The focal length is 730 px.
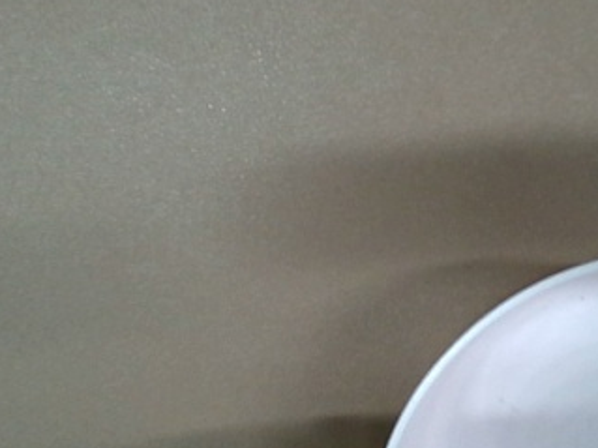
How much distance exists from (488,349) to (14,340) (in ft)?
0.398

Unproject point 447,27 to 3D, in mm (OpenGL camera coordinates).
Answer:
(36, 47, -173)

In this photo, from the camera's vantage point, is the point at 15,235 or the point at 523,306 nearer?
the point at 523,306

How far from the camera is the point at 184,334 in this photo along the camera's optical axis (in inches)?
7.48

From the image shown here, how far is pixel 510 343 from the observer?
0.174 meters

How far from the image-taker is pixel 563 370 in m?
0.173

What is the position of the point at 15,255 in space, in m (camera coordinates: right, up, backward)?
(-0.071, -0.008, -0.195)

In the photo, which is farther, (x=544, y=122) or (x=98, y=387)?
(x=98, y=387)

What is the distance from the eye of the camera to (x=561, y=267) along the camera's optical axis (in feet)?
0.568

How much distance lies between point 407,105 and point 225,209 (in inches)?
2.03

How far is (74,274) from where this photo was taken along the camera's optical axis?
0.635 feet

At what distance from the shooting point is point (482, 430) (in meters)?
0.178

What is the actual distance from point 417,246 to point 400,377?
0.034 metres

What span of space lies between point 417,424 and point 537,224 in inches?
2.25

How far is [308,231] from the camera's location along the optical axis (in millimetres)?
183

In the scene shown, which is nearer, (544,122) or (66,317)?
(544,122)

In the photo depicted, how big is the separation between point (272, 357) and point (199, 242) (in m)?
0.034

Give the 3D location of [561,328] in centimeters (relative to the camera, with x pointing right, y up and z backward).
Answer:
(6.5, -2.6, -17.2)

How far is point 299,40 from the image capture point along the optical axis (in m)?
0.179

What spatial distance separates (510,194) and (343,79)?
0.049 metres

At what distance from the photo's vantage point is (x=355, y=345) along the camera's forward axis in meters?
0.183
